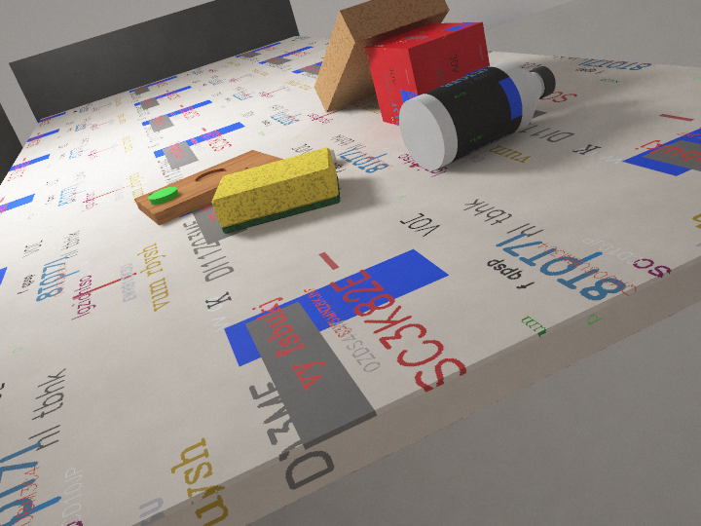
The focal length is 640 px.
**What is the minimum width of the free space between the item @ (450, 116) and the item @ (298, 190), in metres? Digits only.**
0.071

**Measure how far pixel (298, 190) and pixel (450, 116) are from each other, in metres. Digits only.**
0.150

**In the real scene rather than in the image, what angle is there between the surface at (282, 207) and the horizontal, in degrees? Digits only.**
87

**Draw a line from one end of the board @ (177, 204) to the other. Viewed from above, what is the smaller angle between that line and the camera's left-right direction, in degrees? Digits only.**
32

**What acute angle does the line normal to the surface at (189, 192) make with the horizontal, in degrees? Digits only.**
90

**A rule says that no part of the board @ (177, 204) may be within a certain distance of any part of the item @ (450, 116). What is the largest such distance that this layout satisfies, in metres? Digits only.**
0.164

